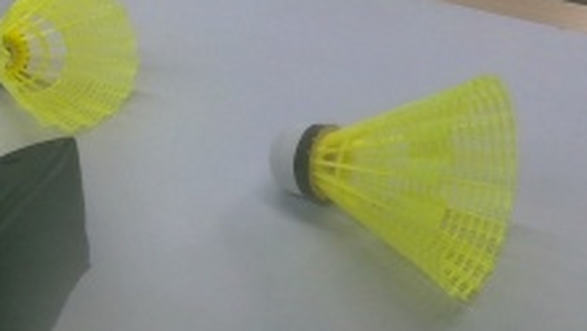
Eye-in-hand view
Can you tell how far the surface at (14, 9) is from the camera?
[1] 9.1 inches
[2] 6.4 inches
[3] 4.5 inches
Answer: 1
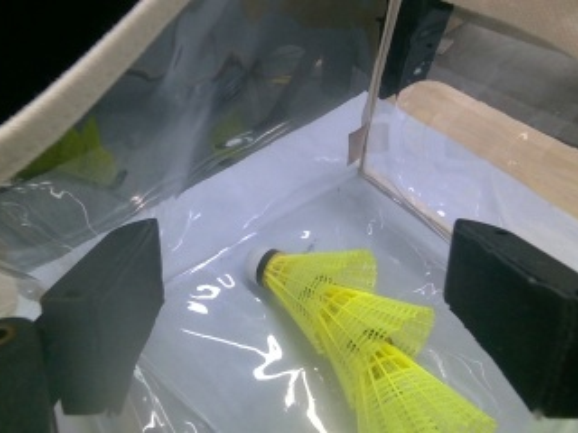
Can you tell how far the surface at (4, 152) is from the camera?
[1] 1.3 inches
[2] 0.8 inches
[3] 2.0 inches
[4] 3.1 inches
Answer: 4
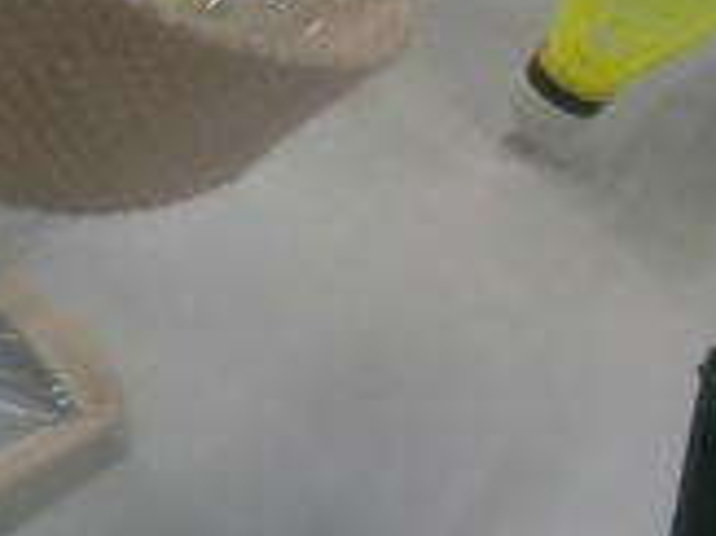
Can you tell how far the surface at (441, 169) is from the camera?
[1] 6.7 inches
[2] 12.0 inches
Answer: 2
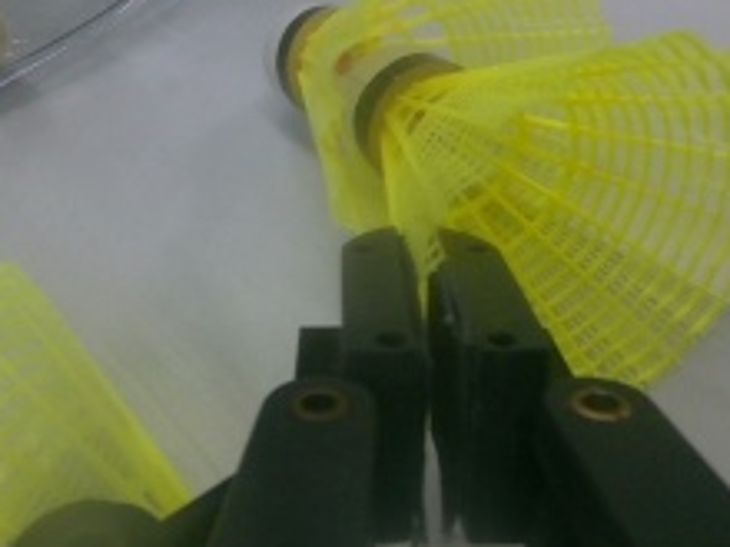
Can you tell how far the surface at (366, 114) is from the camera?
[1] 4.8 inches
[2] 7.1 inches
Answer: 1
